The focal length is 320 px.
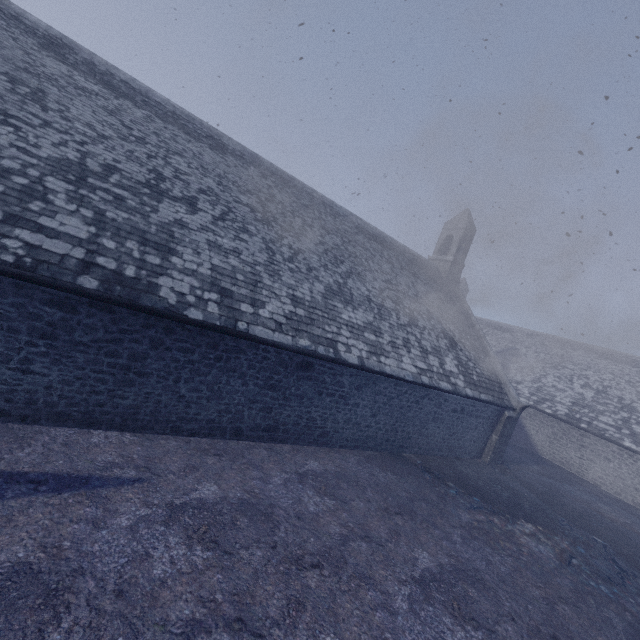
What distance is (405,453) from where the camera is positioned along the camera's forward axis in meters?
12.4

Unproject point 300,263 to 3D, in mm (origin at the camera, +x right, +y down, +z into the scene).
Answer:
(-665, -1927, 10914)

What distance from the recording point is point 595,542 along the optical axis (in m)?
10.9

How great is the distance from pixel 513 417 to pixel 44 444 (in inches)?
686

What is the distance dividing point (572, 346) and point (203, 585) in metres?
32.3

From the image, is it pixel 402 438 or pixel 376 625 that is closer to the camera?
pixel 376 625

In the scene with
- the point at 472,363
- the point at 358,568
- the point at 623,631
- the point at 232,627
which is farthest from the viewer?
the point at 472,363

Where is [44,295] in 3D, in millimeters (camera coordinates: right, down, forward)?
(-5075, -451, 5895)

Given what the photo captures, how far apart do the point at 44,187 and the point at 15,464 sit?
17.6ft

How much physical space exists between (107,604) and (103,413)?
3961 mm

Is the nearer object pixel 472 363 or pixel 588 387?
pixel 472 363

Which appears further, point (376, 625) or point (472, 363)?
point (472, 363)

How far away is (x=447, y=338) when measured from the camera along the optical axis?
49.7ft

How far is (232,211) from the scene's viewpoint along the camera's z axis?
10242 mm

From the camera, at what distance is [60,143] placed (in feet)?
25.0

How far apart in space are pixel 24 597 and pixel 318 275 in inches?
375

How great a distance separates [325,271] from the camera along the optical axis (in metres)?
11.6

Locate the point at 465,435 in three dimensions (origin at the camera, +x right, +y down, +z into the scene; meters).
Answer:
(6.51, 5.17, 14.31)

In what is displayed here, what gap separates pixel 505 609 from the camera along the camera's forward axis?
6141 mm

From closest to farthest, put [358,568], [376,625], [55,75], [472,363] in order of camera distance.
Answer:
[376,625], [358,568], [55,75], [472,363]

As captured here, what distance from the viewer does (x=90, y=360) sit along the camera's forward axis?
649 centimetres

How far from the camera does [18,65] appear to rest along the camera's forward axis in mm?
8289

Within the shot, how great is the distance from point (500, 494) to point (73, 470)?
1329 centimetres
